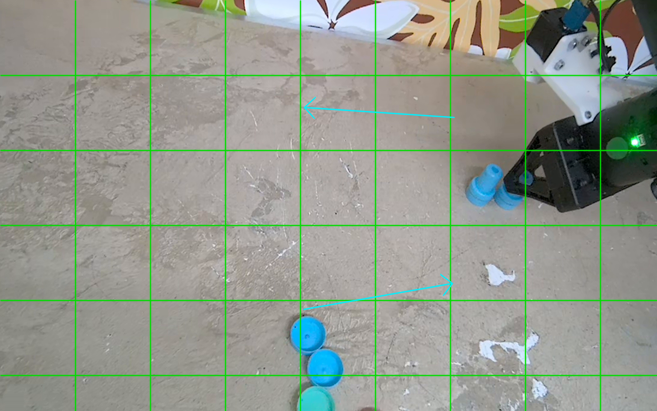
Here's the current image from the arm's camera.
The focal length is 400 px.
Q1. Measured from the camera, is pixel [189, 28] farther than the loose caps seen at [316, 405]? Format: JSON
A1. {"answer": true}

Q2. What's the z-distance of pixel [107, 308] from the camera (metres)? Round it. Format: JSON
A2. {"answer_m": 0.29}

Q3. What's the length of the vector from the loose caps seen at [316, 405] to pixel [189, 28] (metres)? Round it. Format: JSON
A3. {"answer_m": 0.41}

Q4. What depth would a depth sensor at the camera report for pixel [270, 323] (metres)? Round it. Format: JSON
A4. {"answer_m": 0.30}

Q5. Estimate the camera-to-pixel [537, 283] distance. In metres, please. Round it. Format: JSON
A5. {"answer_m": 0.37}

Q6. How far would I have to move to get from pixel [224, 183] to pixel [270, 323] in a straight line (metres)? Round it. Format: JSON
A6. {"answer_m": 0.13}

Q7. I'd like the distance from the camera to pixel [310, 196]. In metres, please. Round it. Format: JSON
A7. {"answer_m": 0.38}

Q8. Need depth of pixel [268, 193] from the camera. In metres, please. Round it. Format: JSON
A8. {"answer_m": 0.37}

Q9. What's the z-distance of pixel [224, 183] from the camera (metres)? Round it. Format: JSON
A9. {"answer_m": 0.37}

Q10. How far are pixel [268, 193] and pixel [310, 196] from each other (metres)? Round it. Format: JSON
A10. {"answer_m": 0.04}

